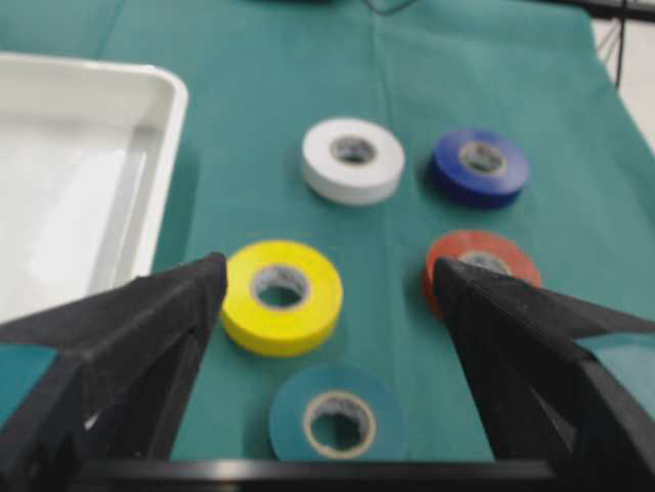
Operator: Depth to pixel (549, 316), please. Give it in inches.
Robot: 4.3 inches
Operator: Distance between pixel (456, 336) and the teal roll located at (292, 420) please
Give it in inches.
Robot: 7.8 inches
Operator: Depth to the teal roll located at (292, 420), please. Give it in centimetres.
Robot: 33.0 centimetres
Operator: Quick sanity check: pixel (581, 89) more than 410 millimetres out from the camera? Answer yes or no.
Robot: yes
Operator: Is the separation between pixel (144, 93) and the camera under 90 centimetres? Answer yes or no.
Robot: yes
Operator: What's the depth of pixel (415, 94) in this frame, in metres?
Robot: 0.577 metres
